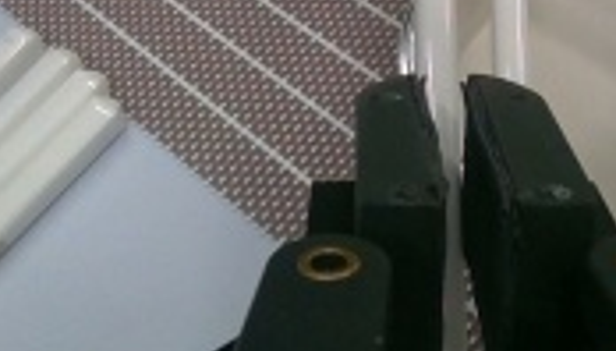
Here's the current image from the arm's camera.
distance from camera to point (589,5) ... 15.1 cm
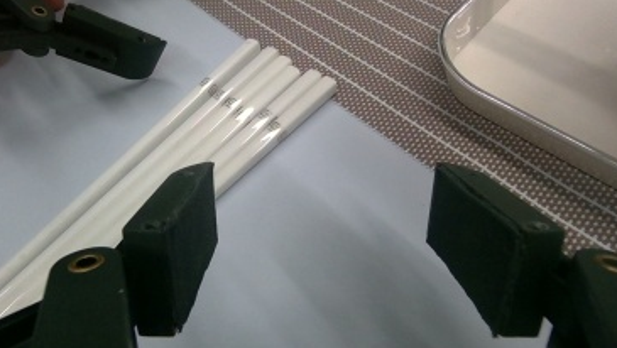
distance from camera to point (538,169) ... 13.7 cm
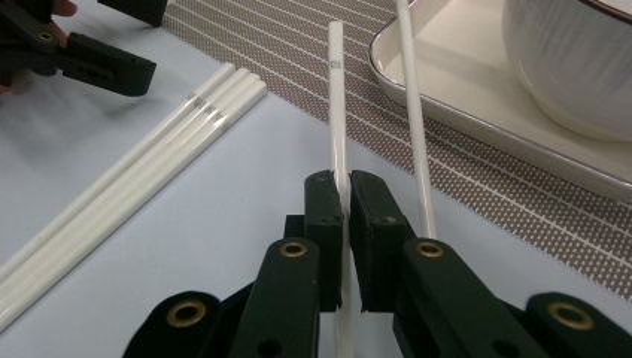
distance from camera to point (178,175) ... 16.1 cm
